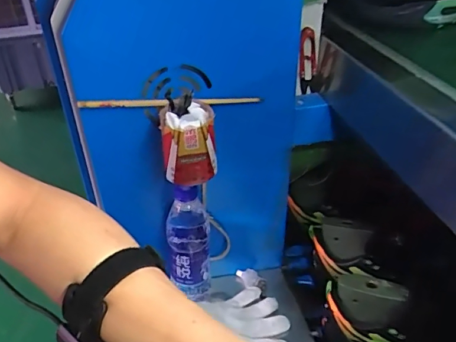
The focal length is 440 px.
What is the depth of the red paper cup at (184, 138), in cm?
54.0
